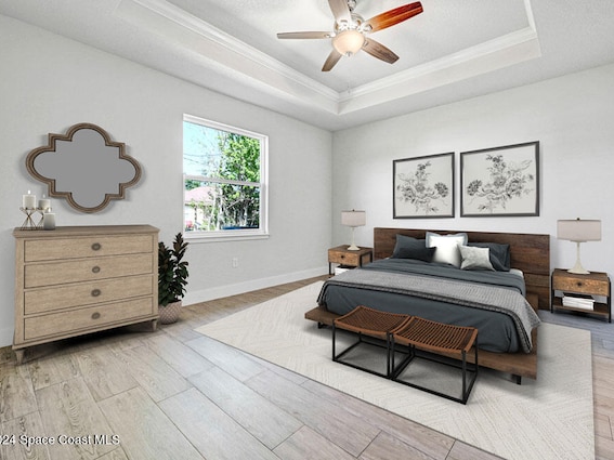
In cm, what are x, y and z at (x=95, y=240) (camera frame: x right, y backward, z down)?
(-179, -268, 9)

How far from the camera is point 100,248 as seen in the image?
2.70 m

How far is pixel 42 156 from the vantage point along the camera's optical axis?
9.30 ft

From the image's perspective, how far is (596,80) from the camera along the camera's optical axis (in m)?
3.25

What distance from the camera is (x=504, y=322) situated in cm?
202

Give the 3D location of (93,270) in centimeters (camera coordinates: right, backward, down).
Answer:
(-180, -266, 34)

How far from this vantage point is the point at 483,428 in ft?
5.08

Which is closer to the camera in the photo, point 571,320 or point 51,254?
point 51,254

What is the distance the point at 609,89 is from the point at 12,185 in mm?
5992

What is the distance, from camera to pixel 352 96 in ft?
15.5

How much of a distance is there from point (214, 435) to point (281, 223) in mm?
3583

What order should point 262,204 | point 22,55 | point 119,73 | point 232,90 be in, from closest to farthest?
1. point 22,55
2. point 119,73
3. point 232,90
4. point 262,204

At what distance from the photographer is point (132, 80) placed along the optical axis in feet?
11.0

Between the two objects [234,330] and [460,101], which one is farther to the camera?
[460,101]

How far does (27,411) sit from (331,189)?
4.94 metres

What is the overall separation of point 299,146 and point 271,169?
30.6 inches

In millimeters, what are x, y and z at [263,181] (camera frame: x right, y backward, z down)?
(-659, -4735, -758)

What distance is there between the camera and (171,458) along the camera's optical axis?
4.71ft

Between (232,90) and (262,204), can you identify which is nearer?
(232,90)

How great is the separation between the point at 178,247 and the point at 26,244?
4.03ft

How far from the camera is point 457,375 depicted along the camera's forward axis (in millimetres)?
2063

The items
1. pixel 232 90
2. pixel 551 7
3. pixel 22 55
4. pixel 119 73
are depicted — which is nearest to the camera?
pixel 551 7

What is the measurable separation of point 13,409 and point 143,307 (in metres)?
1.16
